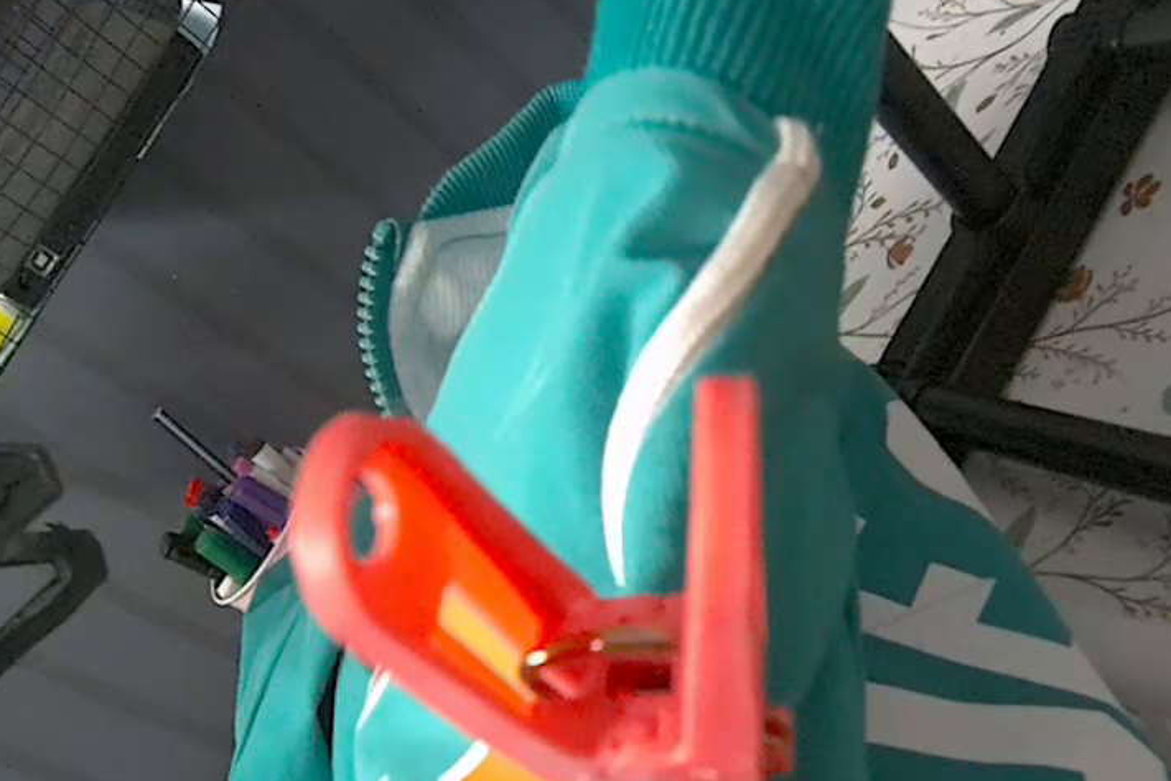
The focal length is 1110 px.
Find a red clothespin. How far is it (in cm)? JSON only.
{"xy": [620, 694], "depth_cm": 7.8}
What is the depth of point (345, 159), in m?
0.684
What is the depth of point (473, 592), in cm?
7.6
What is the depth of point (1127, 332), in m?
0.399
